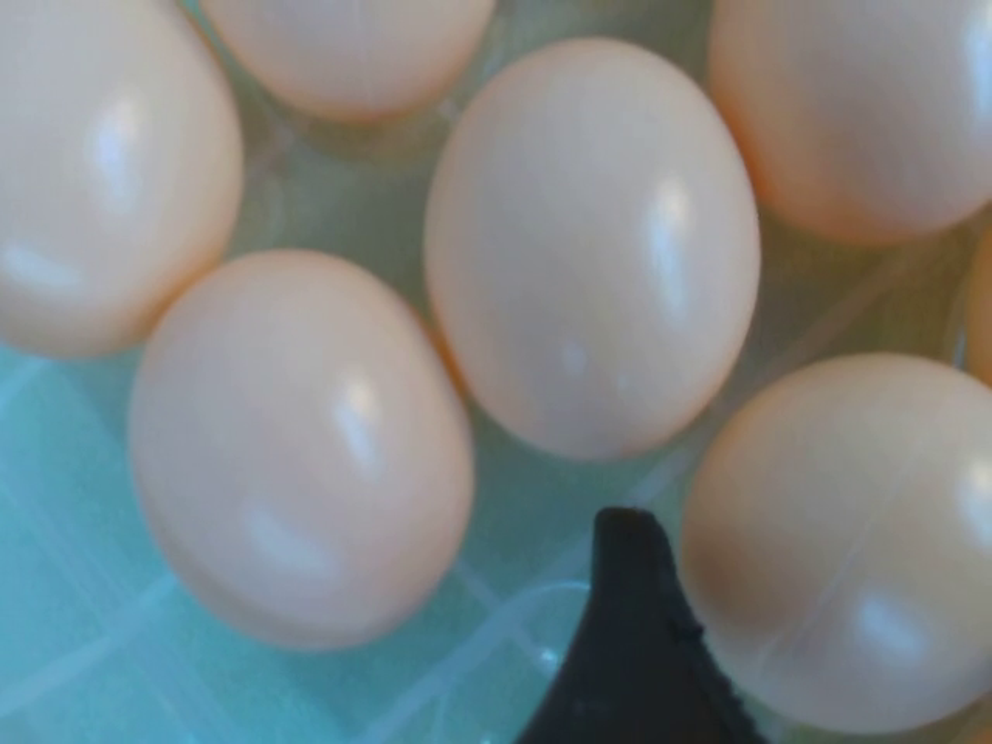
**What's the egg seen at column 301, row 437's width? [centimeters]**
~4.1 centimeters

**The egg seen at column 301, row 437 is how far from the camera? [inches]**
~4.4 inches

